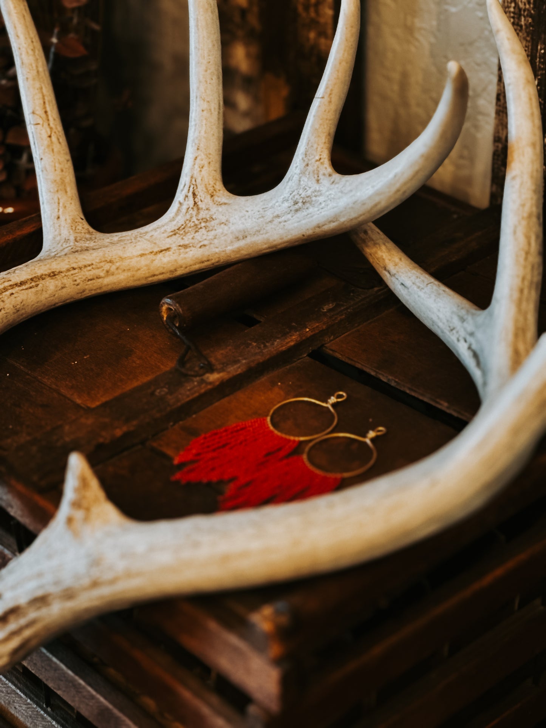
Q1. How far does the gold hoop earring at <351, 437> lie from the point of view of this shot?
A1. 78.6 cm

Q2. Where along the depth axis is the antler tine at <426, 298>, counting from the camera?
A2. 84.6 cm

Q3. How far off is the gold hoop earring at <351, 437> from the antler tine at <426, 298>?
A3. 11.3 cm

